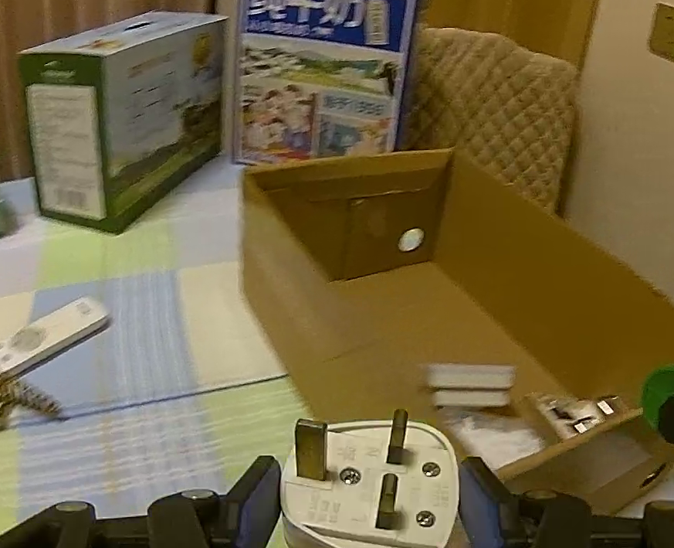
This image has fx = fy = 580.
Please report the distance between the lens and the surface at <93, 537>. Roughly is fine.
approximately 8cm

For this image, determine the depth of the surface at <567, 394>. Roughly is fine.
approximately 45cm

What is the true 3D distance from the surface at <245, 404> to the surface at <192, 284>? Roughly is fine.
approximately 17cm

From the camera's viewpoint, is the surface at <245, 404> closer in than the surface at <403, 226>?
yes

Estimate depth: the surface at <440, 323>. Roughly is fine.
approximately 52cm

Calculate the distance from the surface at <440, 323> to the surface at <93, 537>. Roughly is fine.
approximately 46cm

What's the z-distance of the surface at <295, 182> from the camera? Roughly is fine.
approximately 48cm

